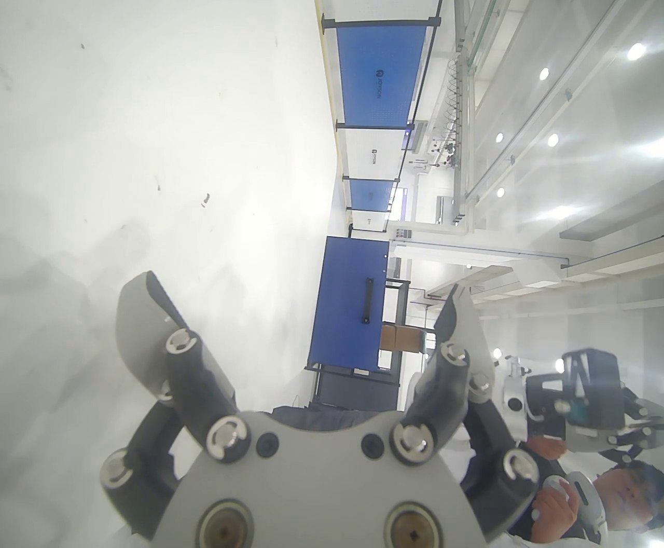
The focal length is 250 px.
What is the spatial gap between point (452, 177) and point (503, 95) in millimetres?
1962

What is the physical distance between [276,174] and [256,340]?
0.669 ft

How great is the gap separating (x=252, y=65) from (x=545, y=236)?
20.829 ft

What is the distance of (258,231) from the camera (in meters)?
0.271

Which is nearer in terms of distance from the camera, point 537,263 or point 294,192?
point 294,192

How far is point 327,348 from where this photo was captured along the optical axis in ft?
2.346

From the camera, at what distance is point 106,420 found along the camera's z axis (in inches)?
4.62

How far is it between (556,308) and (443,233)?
2.750 m

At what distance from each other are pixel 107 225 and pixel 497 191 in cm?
688.0

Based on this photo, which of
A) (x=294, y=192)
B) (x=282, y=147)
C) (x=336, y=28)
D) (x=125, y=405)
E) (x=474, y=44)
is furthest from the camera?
(x=474, y=44)

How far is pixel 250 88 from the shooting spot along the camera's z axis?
218 millimetres

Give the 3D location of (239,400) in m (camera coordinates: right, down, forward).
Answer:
(-0.091, 0.139, 0.269)

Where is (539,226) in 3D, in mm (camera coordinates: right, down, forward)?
(4180, -910, 4601)

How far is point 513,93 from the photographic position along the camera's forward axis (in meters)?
4.452

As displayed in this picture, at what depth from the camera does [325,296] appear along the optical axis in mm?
753

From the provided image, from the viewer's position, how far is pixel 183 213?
0.157m

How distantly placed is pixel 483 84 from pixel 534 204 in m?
2.912

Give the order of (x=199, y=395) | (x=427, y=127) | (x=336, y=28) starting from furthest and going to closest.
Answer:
(x=427, y=127) > (x=336, y=28) > (x=199, y=395)

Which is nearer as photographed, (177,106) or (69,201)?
(69,201)

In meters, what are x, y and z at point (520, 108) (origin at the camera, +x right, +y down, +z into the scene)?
(3.683, -3.067, 4.327)

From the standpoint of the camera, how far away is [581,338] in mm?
4305

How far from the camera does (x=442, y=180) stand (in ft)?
20.806

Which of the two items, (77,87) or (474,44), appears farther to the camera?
(474,44)
